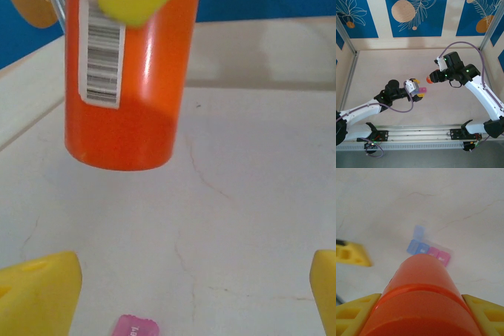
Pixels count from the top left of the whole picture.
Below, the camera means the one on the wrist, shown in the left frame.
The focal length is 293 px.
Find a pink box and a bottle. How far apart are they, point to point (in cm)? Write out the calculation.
Pink box: pixel (134, 326), depth ≈ 26.7 cm
Bottle: pixel (127, 76), depth ≈ 10.9 cm
Offset across the image ≈ 18.8 cm
Depth offset = 26.7 − 10.9 = 15.8 cm
Total distance = √(offset across the image² + depth offset²) = √(18.8² + 15.8²) = 24.6 cm
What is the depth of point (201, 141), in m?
0.51
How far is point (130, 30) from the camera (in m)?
0.10
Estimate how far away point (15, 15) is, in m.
0.61
